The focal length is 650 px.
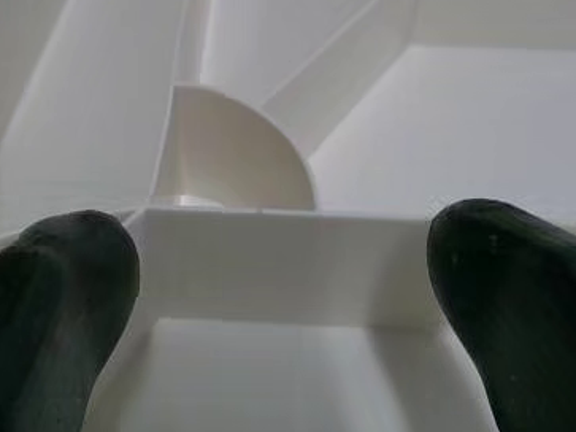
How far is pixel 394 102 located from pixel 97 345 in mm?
111

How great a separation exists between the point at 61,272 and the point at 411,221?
0.196 ft

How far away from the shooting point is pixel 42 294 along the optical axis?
68 millimetres

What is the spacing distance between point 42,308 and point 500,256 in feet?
0.19

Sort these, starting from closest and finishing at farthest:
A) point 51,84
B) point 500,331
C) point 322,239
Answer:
point 500,331, point 322,239, point 51,84

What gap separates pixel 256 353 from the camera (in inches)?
5.12

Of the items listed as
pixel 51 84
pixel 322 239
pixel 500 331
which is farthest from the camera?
pixel 51 84

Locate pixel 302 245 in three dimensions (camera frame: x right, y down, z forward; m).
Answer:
(0.002, 0.005, 0.113)

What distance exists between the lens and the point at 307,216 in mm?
108

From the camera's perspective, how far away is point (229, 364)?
128mm

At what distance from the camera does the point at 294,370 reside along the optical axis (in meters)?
0.13

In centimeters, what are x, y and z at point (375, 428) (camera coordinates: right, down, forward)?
(1.5, 3.8, 12.1)

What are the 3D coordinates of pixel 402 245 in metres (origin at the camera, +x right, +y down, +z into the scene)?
(0.019, 0.005, 0.113)

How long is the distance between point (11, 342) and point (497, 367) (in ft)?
0.20

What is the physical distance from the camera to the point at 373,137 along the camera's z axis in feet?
0.53

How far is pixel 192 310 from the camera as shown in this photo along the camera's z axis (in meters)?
0.13

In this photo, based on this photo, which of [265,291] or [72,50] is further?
[72,50]

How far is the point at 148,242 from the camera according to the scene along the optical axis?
11.0 centimetres

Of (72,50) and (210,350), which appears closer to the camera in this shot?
(210,350)

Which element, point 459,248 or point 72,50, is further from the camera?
point 72,50

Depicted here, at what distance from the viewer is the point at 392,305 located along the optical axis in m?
0.13

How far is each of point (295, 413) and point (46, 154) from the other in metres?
0.08

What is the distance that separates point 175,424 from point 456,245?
5.9cm
